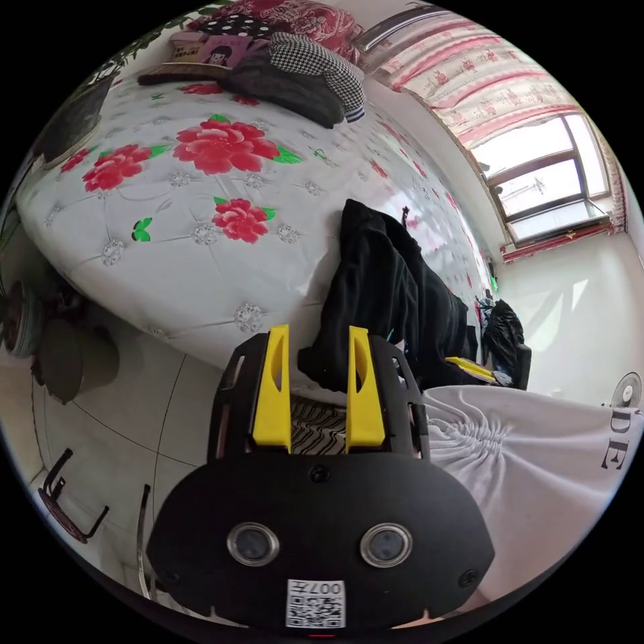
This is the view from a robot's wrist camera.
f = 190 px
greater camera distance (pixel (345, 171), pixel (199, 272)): pixel (345, 171)
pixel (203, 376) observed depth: 0.82 metres
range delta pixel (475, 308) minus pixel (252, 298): 0.65 metres
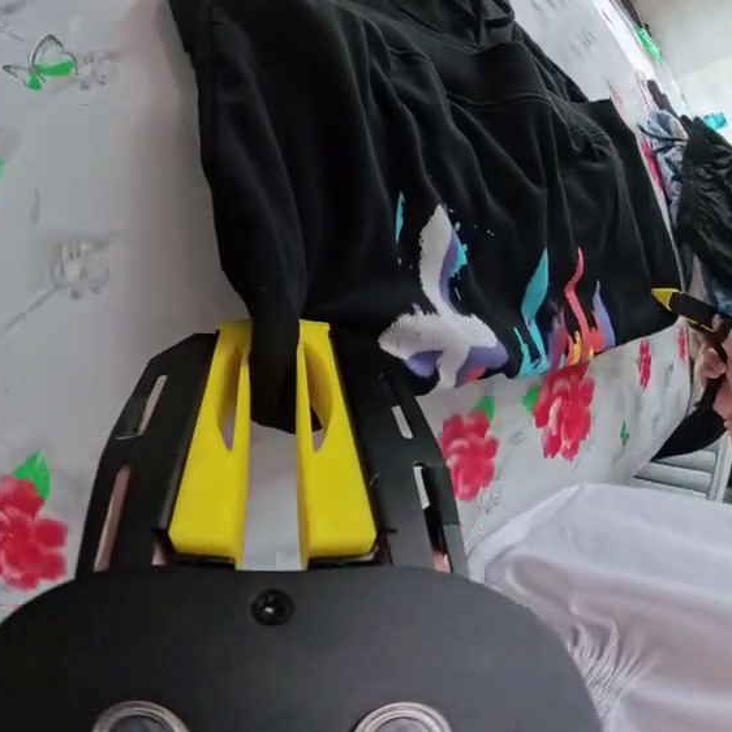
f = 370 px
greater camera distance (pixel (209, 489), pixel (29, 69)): pixel (29, 69)
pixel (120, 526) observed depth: 0.06 metres
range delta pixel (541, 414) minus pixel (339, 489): 0.30 metres
